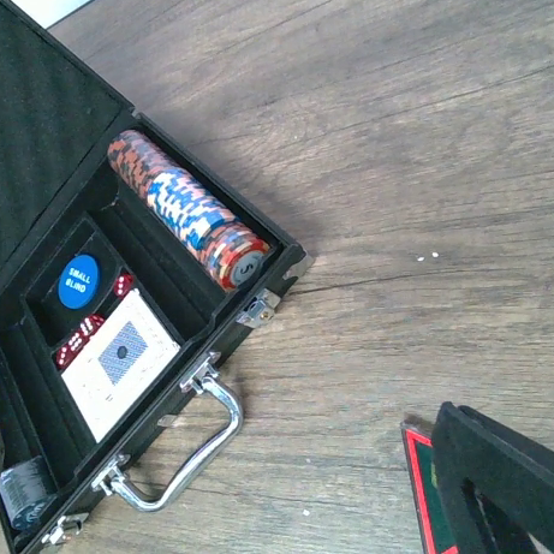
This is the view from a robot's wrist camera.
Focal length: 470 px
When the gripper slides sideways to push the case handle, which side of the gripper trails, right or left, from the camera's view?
right

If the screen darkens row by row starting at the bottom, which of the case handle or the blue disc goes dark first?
the case handle

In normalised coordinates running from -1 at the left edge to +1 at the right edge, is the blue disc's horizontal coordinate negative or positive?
negative

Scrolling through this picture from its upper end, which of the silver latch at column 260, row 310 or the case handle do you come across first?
the silver latch

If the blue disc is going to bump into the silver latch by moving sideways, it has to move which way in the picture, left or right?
right

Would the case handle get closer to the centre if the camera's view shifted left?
yes

